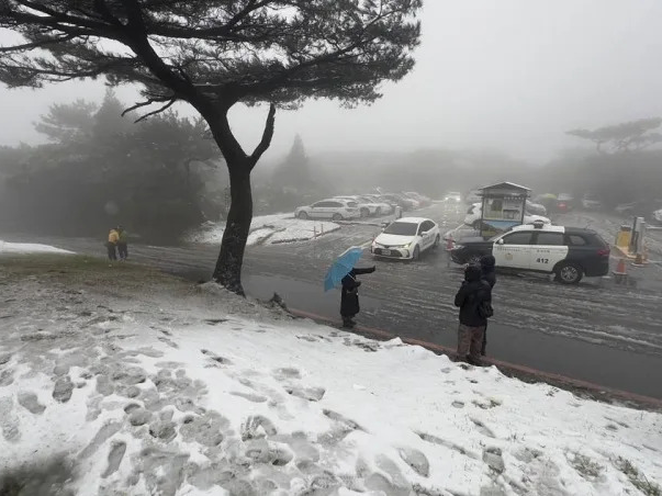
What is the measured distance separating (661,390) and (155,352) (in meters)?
6.90

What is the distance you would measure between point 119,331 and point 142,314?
112cm

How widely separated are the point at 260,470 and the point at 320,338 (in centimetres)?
395

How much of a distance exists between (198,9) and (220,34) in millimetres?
729

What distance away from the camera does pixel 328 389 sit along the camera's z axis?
13.4 ft

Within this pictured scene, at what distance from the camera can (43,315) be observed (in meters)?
5.45

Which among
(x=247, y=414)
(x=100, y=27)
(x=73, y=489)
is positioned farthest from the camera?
(x=100, y=27)

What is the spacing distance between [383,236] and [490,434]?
11.9m

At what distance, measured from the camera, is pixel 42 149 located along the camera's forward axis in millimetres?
33196

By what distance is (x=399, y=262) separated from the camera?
46.6 ft

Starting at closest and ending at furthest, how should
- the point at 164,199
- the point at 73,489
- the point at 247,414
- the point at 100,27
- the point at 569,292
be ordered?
1. the point at 73,489
2. the point at 247,414
3. the point at 100,27
4. the point at 569,292
5. the point at 164,199

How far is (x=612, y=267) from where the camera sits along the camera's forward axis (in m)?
13.3

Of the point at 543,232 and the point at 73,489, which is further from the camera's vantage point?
the point at 543,232

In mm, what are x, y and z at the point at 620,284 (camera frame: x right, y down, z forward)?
(8250, 1050, 11323)

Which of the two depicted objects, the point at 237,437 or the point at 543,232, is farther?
the point at 543,232

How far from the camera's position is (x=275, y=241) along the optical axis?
19.3 m

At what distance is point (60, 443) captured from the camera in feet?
9.67

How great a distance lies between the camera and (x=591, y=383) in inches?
230

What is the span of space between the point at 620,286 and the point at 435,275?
4996 millimetres

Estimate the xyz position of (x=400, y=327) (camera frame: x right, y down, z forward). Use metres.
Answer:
(1.43, 1.66, 8.18)

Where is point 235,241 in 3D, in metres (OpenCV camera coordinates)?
(-2.24, -0.14, 9.14)

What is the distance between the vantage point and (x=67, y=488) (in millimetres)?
2596

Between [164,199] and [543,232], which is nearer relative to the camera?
[543,232]
